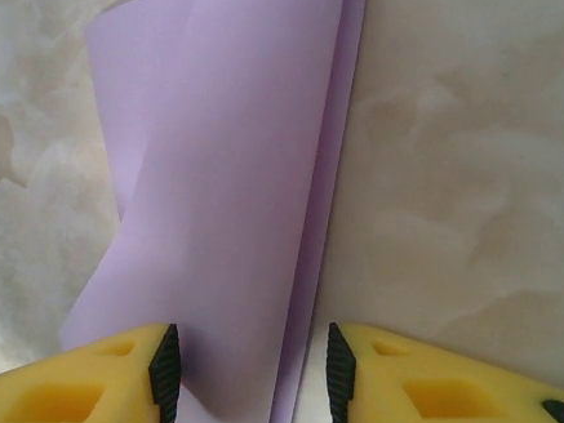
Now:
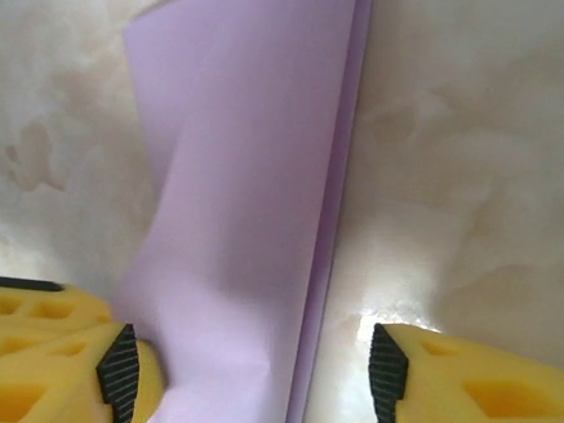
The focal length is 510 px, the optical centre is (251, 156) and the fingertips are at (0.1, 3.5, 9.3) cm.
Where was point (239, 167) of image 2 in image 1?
[210, 165]
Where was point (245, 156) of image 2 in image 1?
[217, 153]
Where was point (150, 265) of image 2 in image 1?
[115, 270]
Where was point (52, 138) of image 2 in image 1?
[14, 130]
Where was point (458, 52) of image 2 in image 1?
[470, 30]
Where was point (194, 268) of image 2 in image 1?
[162, 276]
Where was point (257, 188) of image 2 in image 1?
[231, 190]
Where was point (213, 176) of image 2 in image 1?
[179, 175]
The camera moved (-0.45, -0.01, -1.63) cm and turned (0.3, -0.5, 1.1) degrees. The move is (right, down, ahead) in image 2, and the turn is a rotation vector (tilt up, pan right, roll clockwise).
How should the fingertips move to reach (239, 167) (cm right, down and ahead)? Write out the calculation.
Same point in image 1: (210, 165)
Lens distortion: small
With the camera's turn undone = (210, 165) rotated by (-0.3, 0.5, -1.1) degrees = (215, 168)
Disparity in x = 215 - 239 = -24 px
Pixels from centre = 215 - 251 = -36 px
Depth = (focal length * move right - pixels from centre * move ahead) / disparity = (510 * (-0.45) - (-36) * (-1.63)) / (-24) = (-229.5 - 58.68) / (-24) = -288.18 / (-24) = 12.0 cm
Right of the camera = (x - centre x) * depth / focal length = (239 - 251) * 12.0 / 510 = -0.3 cm
Down from the camera = (y - centre y) * depth / focal length = (167 - 156) * 12.0 / 510 = 0.3 cm
From the fingertips = (right, down, depth) - fingertips = (-0.3, 0.3, 12.0) - (0.1, 3.5, 9.3) = (-0.4, -3.2, 2.7) cm
Is that point where the fingertips would close? no
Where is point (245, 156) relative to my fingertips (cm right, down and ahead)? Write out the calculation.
Same point in image 1: (217, 153)
Lens distortion: small
With the camera's turn undone = (217, 153) rotated by (-0.3, 0.5, -1.1) degrees = (221, 156)
Disparity in x = 221 - 245 = -24 px
Pixels from centre = 221 - 251 = -30 px
Depth = (focal length * move right - pixels from centre * move ahead) / disparity = (510 * (-0.45) - (-30) * (-1.63)) / (-24) = (-229.5 - 48.9) / (-24) = -278.4 / (-24) = 11.6 cm
Right of the camera = (x - centre x) * depth / focal length = (245 - 251) * 11.6 / 510 = -0.1 cm
Down from the camera = (y - centre y) * depth / focal length = (156 - 156) * 11.6 / 510 = 0.0 cm
From the fingertips = (right, down, depth) - fingertips = (-0.1, 0.0, 11.6) - (0.1, 3.5, 9.3) = (-0.2, -3.5, 2.3) cm
Is that point where the fingertips would close? no
